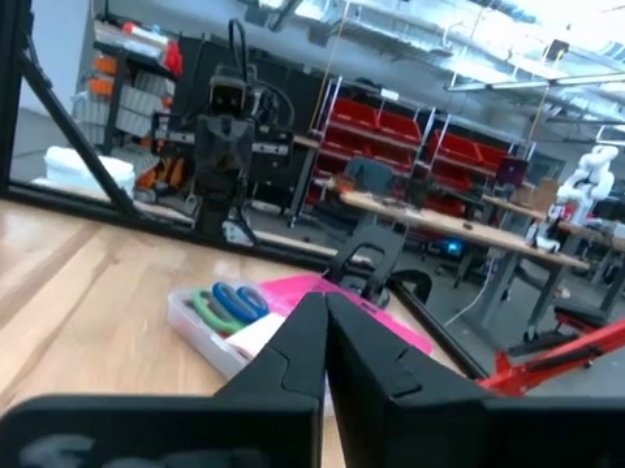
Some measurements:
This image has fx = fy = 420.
1. which is nearer, the surface at (298, 242) or the surface at (440, 170)
the surface at (298, 242)
2. which is nearer, the surface at (305, 95) or the surface at (54, 167)
the surface at (54, 167)
3. which is nearer, the surface at (335, 155) or the surface at (102, 90)
the surface at (102, 90)
4. What distance separates the surface at (557, 121) from the camera? (Unit: meters)
approx. 5.15 m
5. Tell me how far it is between the surface at (298, 242) and the surface at (557, 121). (Unit: meters)
approx. 5.32 m
6. Any idea how far the surface at (335, 155) is from the surface at (54, 167)? (Unit: meters)
approx. 2.78 m
7. How far is the surface at (305, 95) located from the surface at (102, 90)? (Unit: meters)
approx. 2.38 m
